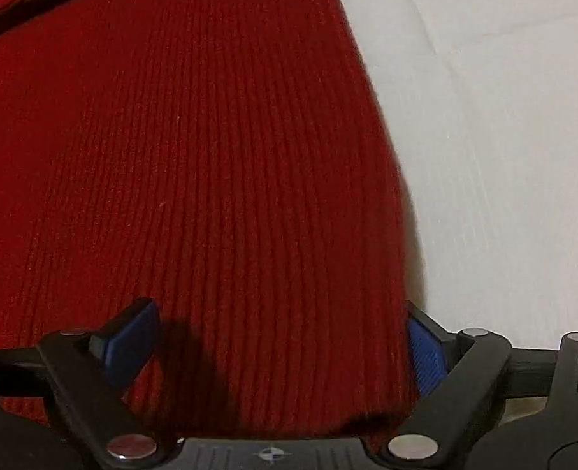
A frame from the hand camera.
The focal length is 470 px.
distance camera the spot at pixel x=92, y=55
0.284m
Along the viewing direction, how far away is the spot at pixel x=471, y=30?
0.231m
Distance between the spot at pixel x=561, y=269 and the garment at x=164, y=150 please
0.174m
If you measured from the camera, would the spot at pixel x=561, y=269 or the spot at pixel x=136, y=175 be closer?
The spot at pixel x=561, y=269
